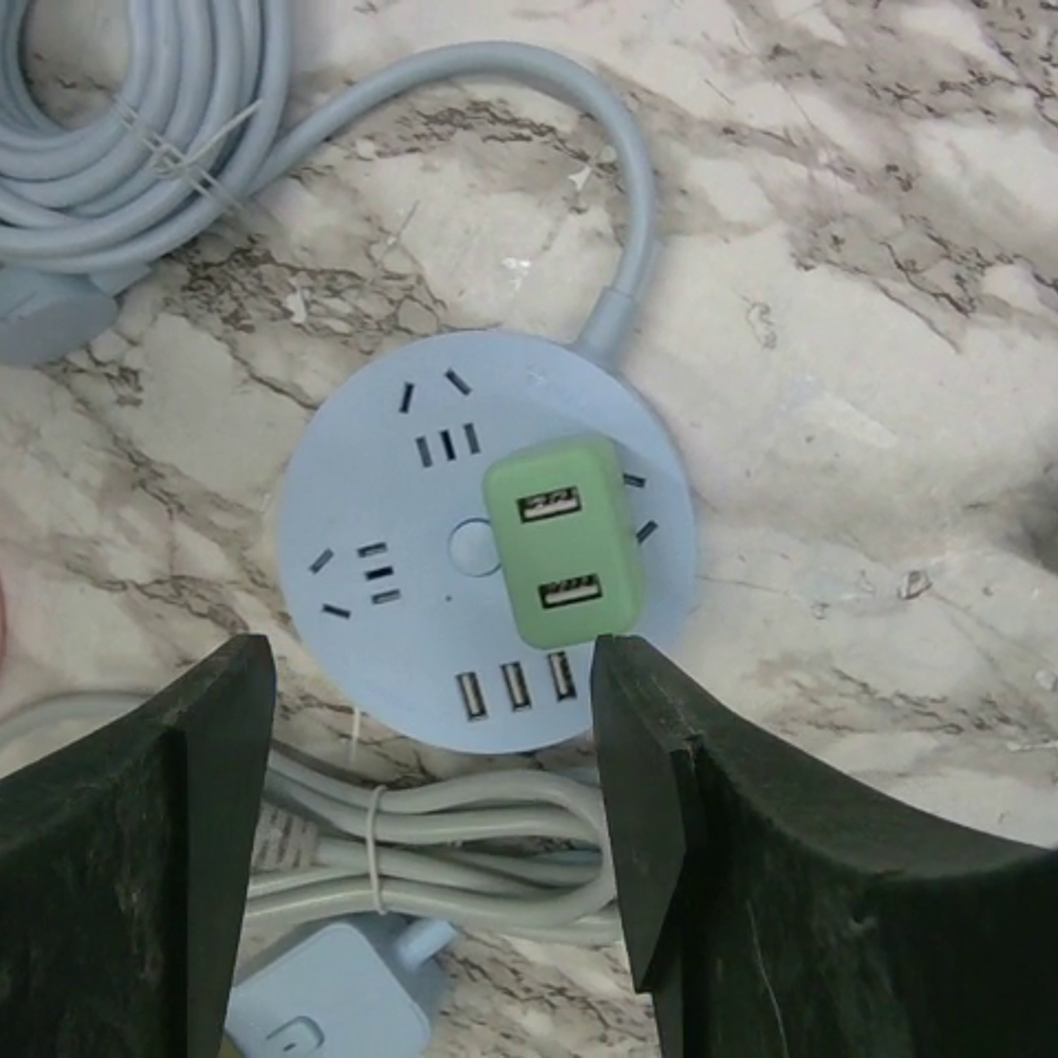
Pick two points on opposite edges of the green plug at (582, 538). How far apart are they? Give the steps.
Actual size ≈ 2.7 cm
Endpoints: (501, 558), (631, 527)
Size in pixels = √((631 - 501)² + (558 - 527)²) = 134 px
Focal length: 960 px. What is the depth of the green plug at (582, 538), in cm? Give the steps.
Distance = focal length × actual size / size in pixels = 960 × 2.7 / 134 = 19.3 cm
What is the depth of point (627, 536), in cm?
19.3
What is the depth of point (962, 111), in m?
0.234
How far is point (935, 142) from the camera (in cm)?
23.6
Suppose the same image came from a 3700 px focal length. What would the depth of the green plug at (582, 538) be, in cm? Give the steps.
Distance = focal length × actual size / size in pixels = 3700 × 2.7 / 134 = 74.6 cm
